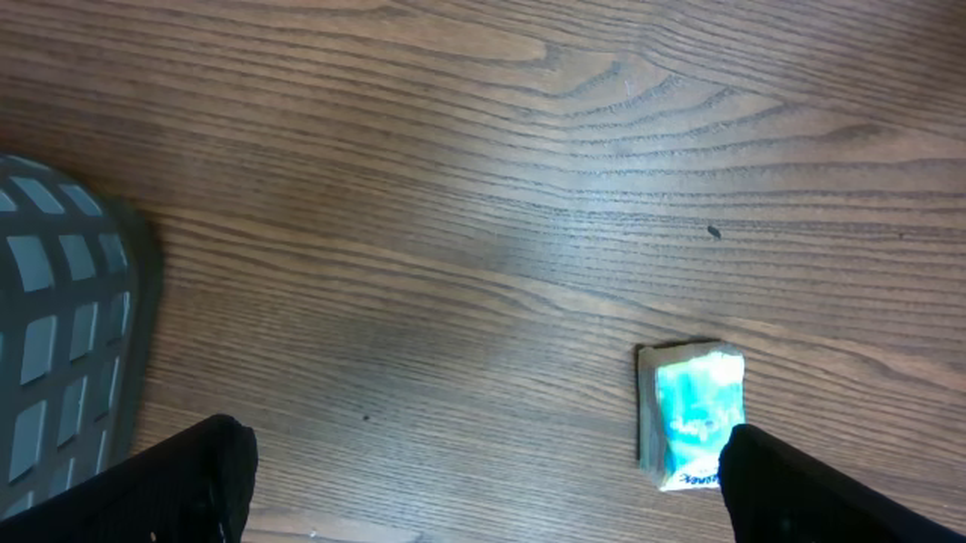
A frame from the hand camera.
Determine the left-right offset of the teal plastic packet located at (689, 374) from the fingertips. Give it in inches. Reply in plain English. That's 4.1in right.
the grey basket located at (79, 249) less than 3.8in from the end effector fingertips No.
So how far away from us is the teal plastic packet located at (689, 374) in this picture (inches)? Reply in plain English. I'd estimate 9.8in.
